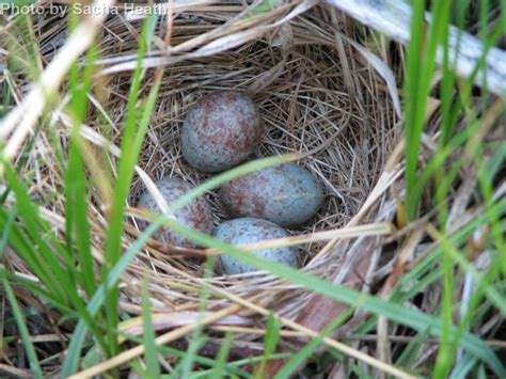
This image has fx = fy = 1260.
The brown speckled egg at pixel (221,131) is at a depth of 24.5 centimeters.
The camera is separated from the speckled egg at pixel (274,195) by 24.3 centimeters.
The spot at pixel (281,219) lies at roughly 24.4 centimeters from the camera.
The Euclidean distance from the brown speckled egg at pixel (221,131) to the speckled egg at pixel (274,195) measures 1.6 centimeters.
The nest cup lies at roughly 25.4 centimeters from the camera.
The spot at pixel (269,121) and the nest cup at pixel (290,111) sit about 0.6 centimeters from each other.
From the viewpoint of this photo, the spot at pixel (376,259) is 19.2 centimeters away.
